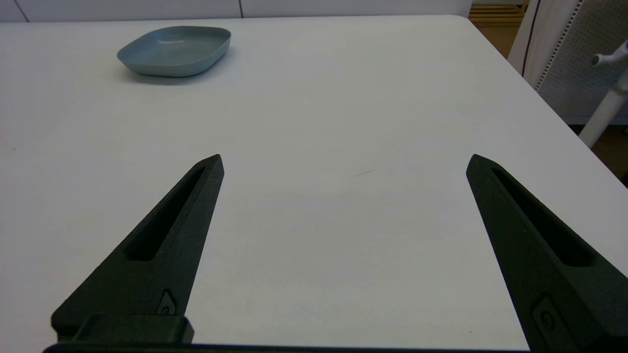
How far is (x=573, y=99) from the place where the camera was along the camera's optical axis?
3.899 ft

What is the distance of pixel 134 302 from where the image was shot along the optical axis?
69mm

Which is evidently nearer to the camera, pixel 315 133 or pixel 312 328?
pixel 312 328

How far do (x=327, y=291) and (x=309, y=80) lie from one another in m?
0.299

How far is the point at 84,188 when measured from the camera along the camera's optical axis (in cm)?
31.0

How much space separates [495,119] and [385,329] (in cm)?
29.1

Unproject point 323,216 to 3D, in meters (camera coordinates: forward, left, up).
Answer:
(0.287, -0.008, -0.035)

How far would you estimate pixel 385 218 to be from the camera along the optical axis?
28.6cm

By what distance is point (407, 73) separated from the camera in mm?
452

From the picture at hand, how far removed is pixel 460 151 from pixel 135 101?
0.401 metres

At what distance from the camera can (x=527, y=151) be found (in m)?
0.343

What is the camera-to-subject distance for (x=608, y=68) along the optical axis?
108.8 cm

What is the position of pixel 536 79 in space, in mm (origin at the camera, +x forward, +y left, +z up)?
(1139, -804, 358)

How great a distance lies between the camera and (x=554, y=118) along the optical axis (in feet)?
1.255

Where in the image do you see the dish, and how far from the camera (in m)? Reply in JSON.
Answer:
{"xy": [174, 48], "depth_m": 0.518}

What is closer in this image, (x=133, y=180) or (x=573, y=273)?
(x=573, y=273)

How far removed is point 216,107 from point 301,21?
29.5 centimetres

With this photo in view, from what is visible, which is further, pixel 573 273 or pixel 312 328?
pixel 312 328
